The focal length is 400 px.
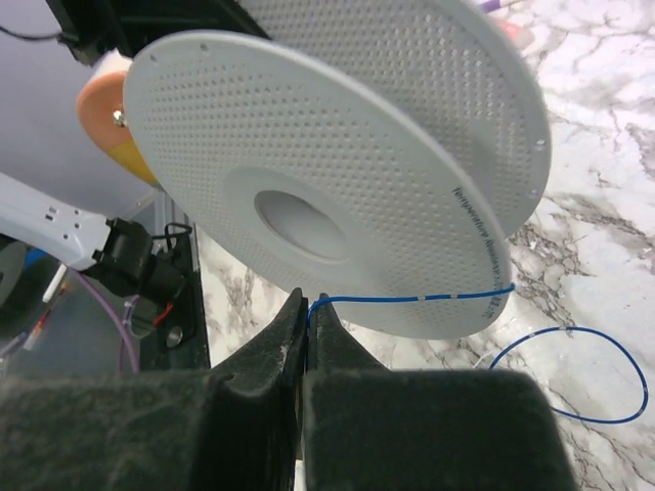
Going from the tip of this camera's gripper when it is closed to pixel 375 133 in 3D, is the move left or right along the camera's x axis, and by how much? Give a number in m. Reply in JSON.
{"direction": "right", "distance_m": 0.020}

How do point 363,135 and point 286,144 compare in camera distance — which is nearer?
point 363,135

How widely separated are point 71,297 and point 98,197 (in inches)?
8.10

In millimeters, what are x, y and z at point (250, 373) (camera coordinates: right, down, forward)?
(-15, 23, 74)

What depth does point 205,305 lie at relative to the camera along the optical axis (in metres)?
0.58

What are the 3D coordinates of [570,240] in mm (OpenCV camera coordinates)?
(220, -7, 365)

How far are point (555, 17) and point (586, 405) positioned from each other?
0.46m

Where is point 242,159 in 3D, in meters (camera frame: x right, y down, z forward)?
(-0.037, -0.037, 0.168)

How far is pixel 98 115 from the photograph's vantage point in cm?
50.7

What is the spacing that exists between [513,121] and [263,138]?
4.20 inches

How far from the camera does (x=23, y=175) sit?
0.73 m

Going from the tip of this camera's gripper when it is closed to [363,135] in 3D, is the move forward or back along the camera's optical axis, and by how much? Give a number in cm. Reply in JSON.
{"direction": "back", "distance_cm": 2.3}

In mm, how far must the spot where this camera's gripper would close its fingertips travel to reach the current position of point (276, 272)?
116

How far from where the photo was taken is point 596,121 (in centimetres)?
40.5

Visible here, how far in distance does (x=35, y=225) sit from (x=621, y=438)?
58.5 centimetres

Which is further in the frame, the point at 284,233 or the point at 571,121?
the point at 571,121

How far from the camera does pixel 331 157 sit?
0.14 metres

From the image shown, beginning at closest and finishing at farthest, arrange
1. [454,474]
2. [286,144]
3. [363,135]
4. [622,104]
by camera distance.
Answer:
[454,474], [363,135], [286,144], [622,104]

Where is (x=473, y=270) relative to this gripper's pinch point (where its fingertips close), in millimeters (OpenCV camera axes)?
(64, -11, 13)

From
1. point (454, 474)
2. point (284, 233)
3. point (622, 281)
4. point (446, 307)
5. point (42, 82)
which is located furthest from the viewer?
point (42, 82)

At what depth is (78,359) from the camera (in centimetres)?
67.9

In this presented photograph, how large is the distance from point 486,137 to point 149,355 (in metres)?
0.57

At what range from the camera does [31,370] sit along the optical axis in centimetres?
74.3

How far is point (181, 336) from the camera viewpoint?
56.5 cm

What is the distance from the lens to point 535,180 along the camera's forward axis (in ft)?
0.63

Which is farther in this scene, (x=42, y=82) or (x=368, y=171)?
(x=42, y=82)

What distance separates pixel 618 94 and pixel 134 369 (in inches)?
27.43
